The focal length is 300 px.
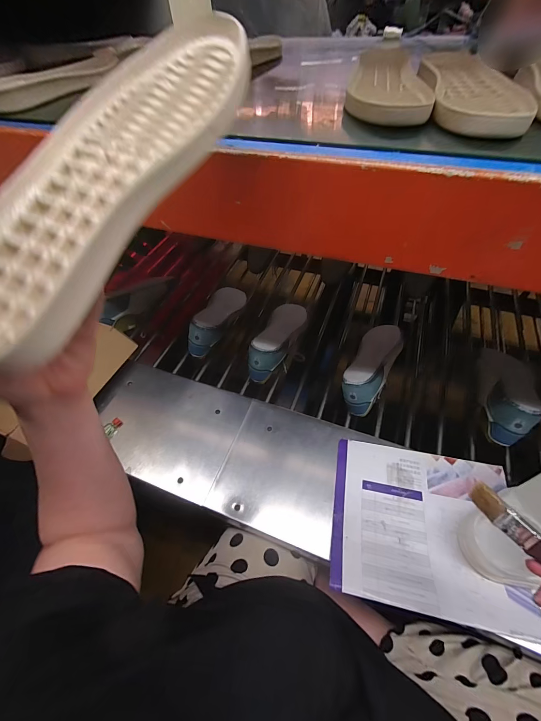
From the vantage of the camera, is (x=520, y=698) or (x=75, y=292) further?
(x=520, y=698)

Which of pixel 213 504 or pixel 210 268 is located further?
pixel 210 268

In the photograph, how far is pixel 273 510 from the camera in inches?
21.00

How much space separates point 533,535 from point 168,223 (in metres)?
0.551

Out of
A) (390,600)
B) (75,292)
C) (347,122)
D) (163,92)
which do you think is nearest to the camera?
(75,292)

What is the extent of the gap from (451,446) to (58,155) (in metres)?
0.756

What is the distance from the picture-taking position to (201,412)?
2.153 feet

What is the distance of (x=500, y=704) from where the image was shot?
415 millimetres

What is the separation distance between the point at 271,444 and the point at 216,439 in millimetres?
115

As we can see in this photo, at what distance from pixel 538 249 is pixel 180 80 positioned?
13.76 inches

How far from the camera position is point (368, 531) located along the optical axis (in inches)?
19.54

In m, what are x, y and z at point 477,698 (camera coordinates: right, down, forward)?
(0.296, 0.483, 0.426)

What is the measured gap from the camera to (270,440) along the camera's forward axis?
605 mm

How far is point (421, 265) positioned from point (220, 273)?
2.923 ft

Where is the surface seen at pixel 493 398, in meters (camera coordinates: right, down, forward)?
(0.443, 0.075, 0.592)

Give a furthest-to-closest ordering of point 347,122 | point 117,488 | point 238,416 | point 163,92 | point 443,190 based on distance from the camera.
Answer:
point 238,416
point 347,122
point 117,488
point 443,190
point 163,92

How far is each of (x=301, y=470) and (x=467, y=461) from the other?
0.314 m

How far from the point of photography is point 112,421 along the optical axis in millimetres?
637

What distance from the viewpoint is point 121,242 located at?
0.651 ft

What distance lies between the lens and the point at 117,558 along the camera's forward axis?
30.3 centimetres

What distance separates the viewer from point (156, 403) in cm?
67.6

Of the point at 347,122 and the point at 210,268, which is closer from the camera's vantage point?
the point at 347,122

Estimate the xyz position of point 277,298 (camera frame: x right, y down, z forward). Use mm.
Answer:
(23, -199, 963)
